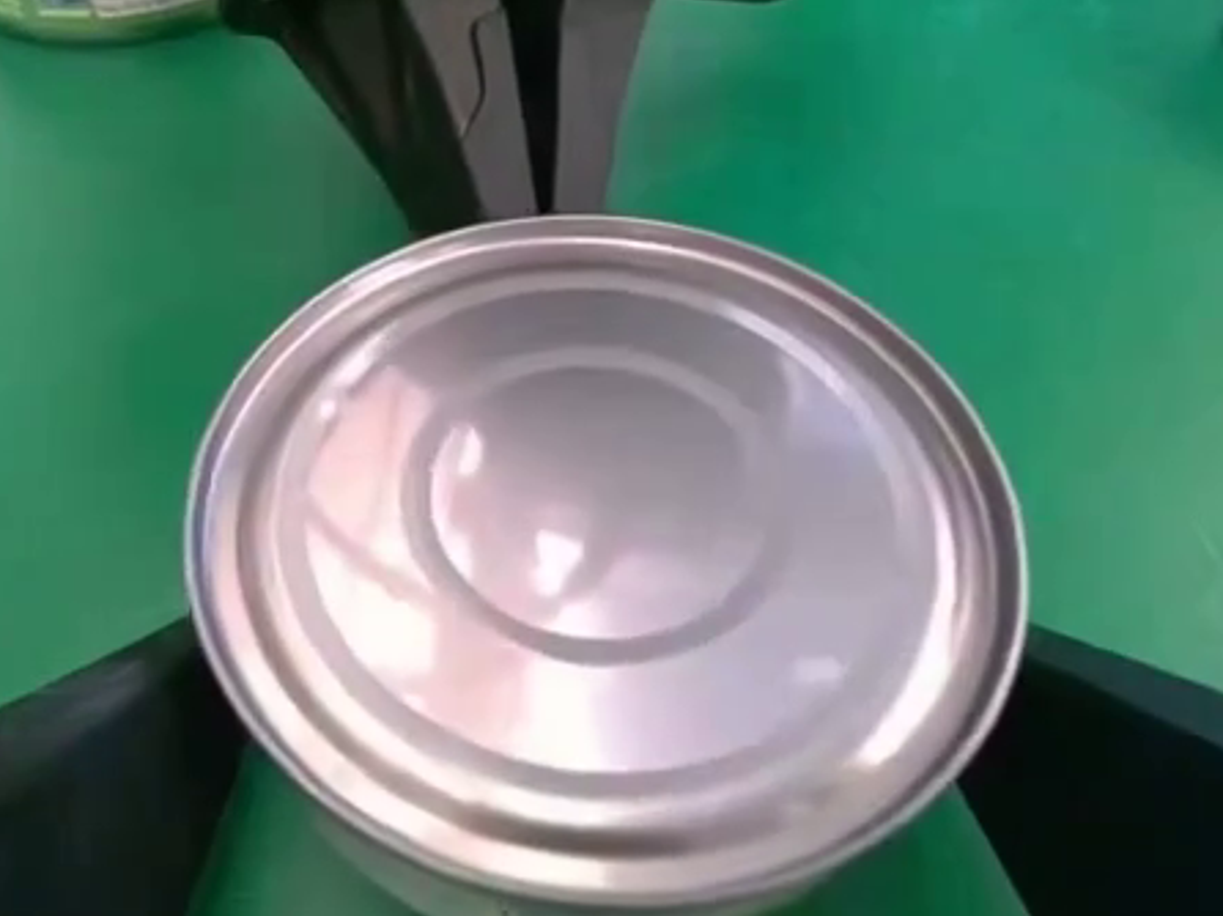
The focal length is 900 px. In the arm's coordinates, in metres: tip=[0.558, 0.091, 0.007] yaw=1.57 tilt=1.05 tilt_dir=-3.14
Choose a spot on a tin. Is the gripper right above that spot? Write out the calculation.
Tin: at (610, 563)
Going straight down, the gripper lands at: (599, 637)
Error right in the picture: about -0.002 m
Error up in the picture: about -0.008 m (measured parallel to the ground, though from here the point appears above the landing spot)
Picture right, in the arm's axes = (cos(yaw), sin(yaw)) = (cos(1.57), sin(1.57)) = (0.001, 1.000)
Picture up, in the arm's axes = (-sin(yaw), cos(yaw)) = (-1.000, 0.001)
Move = error right * picture right + error up * picture up = -0.002 * (0.001, 1.000) + (-0.008) * (-1.000, 0.001) = (0.008, -0.002) m
Goal = tip + move = (0.558, 0.091) + (0.008, -0.002) = (0.566, 0.089) m
Length of the move = sqrt(0.008^2 + (-0.002)^2) = 0.008 m
Lined up (within 0.02 m)? 0.008 < 0.02, so yes
